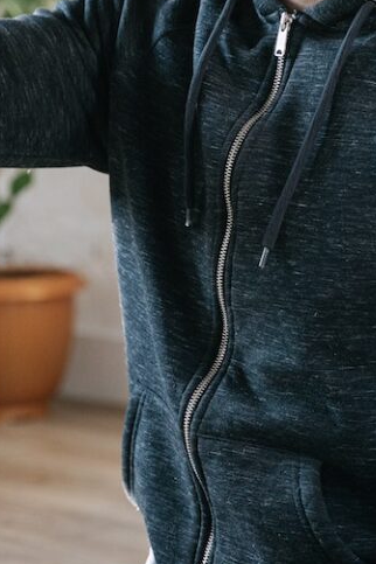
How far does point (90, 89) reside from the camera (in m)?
1.67

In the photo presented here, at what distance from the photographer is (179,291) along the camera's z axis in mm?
1552

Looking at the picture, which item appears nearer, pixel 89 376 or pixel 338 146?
pixel 338 146

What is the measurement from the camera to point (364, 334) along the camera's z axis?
4.62 feet

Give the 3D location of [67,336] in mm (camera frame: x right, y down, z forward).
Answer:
(-299, 135, 4118)

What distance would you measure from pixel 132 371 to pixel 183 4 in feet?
1.22

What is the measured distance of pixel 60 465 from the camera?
356 cm

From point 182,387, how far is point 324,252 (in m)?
0.20

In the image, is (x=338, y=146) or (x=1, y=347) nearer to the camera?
(x=338, y=146)

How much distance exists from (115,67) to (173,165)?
147 millimetres

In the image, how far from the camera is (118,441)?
3.75 m

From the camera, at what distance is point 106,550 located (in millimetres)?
2899

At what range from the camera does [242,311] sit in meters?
1.47

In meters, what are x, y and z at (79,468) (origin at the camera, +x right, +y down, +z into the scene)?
(-0.23, 0.39, 3.52)

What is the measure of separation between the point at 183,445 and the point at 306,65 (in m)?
0.36

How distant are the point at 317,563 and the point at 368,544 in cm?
5

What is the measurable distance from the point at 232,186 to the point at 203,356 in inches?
6.2

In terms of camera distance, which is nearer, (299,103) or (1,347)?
(299,103)

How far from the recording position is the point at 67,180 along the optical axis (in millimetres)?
4326

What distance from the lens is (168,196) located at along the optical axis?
62.3 inches

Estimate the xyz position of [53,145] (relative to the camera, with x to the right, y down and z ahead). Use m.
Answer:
(-0.14, -0.14, 1.66)
